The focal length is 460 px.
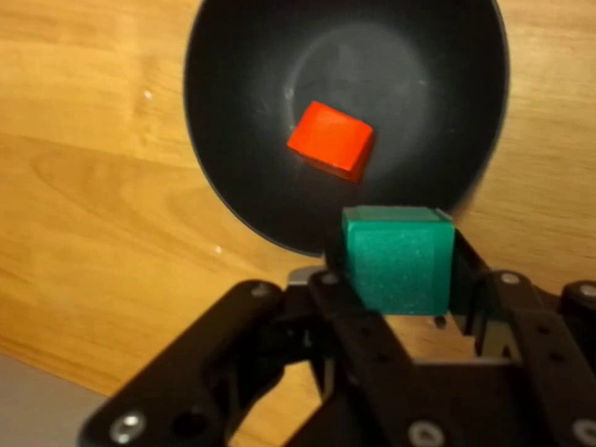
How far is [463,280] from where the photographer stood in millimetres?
142

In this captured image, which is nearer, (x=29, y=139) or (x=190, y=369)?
(x=190, y=369)

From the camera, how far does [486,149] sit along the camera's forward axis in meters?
0.219

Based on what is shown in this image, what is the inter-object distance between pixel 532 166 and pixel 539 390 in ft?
0.706

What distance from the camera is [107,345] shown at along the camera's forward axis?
1.413 feet

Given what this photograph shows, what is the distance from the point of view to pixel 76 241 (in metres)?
0.424

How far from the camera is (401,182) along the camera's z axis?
0.930ft

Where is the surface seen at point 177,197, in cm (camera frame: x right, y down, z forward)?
(-9.6, -2.1, 36.8)

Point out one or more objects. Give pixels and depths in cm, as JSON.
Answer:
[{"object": "green block", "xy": [399, 267], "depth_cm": 14.4}, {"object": "orange block", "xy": [332, 137], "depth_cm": 26.6}, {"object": "black bowl", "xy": [460, 93], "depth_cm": 25.8}]

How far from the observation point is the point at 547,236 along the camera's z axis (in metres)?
0.262

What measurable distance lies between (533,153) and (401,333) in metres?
0.142

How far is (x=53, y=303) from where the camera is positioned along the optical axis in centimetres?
45.1

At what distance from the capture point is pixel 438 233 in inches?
5.61

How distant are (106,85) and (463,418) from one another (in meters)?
0.380

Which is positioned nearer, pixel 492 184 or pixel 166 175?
pixel 492 184

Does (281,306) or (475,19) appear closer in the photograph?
(281,306)

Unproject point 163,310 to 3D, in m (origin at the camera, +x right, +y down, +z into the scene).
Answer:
(-0.115, 0.074, 0.395)

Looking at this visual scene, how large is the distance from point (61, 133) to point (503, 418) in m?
0.423
